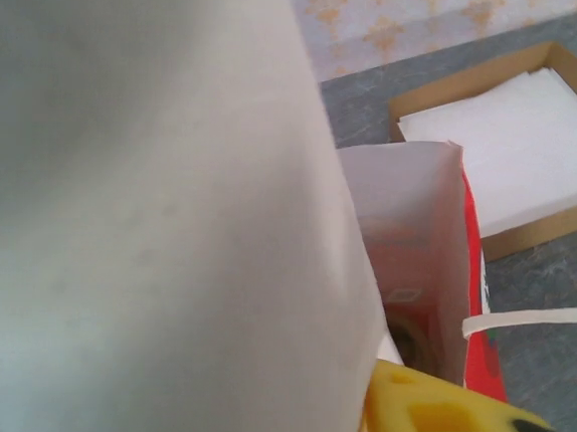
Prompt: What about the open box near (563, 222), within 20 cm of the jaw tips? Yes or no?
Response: no

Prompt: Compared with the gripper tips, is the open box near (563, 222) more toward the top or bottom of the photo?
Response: top

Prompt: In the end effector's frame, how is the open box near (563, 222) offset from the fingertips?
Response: right: 22.8 cm, down: 8.4 cm and forward: 27.1 cm

